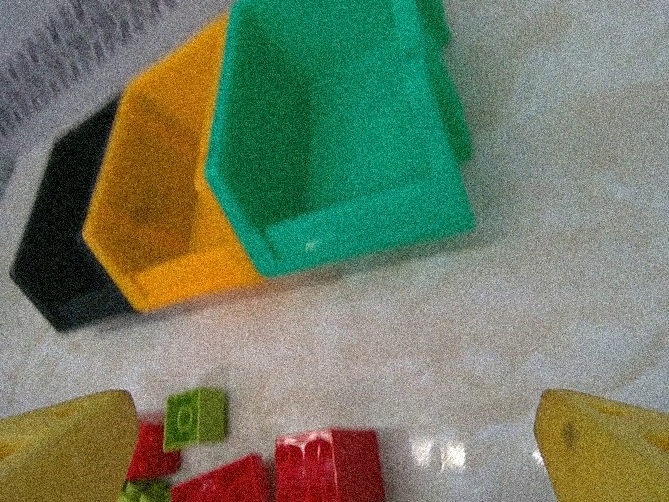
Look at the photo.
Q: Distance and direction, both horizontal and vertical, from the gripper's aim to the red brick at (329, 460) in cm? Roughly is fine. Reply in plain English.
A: 0 centimeters left and 8 centimeters down.
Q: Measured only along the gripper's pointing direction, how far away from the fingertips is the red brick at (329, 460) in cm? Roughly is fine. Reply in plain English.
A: The red brick at (329, 460): 5 centimeters.
